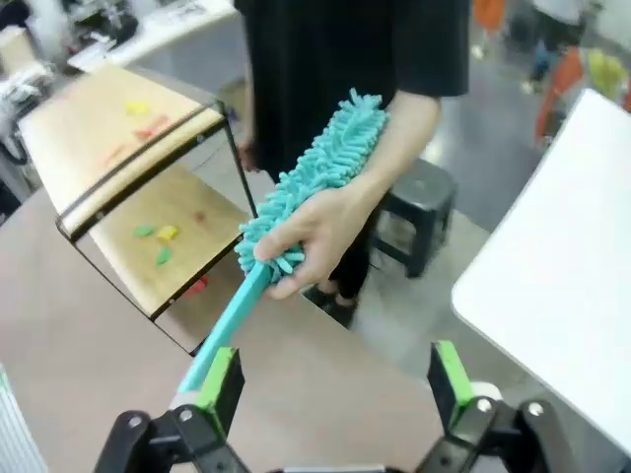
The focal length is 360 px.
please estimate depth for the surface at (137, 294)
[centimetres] Maybe 44.6 cm.
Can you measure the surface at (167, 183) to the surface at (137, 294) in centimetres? I get 21.0 cm.
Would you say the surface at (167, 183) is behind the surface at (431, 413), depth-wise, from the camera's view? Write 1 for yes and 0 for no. 1
